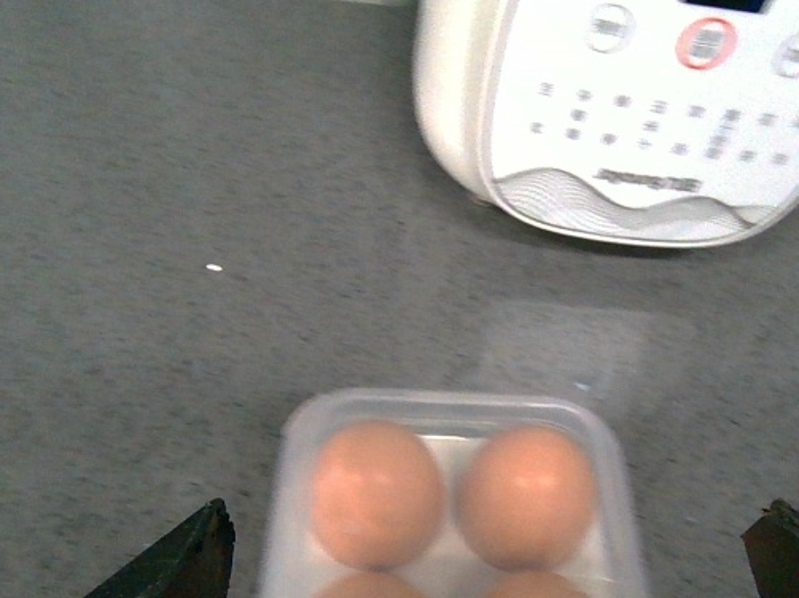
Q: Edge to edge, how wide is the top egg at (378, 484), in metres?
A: 0.037 meters
